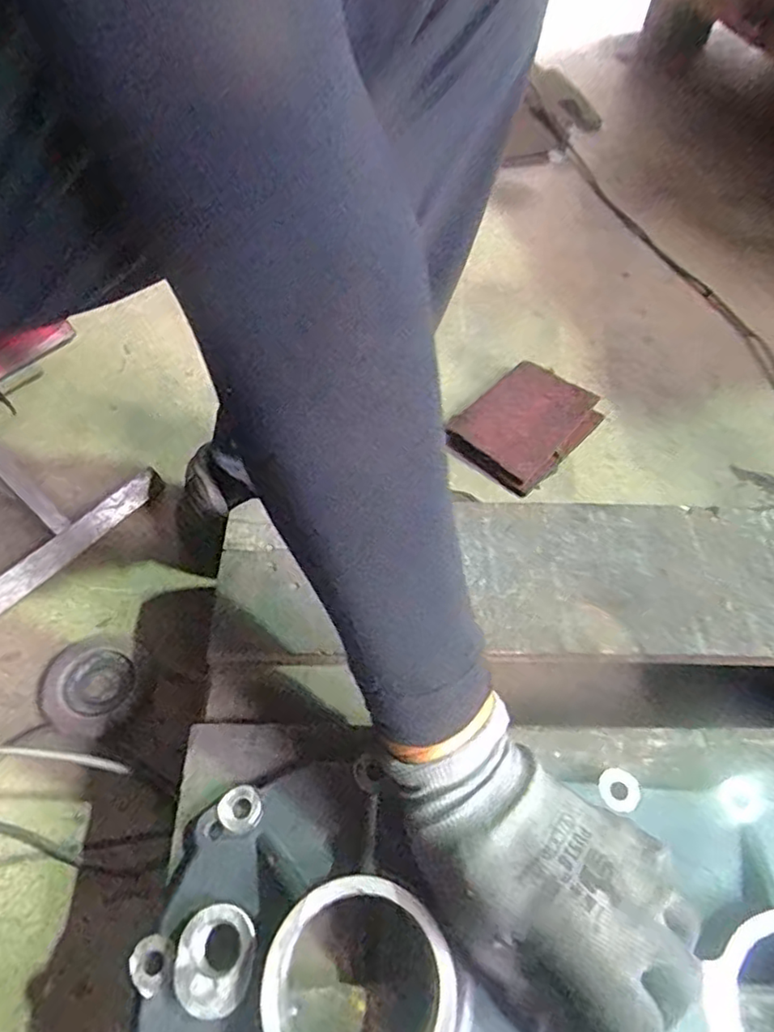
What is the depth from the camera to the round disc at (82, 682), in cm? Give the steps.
Edges: (94, 637), (94, 740)
Actual size parallel to the image plane ≈ 8.7 cm
Size in pixels = 740 - 637 = 103 px
Focal length ≈ 620 px
Depth = focal length · actual size / size in pixels = 620 · 8.7 / 103 = 52.4 cm
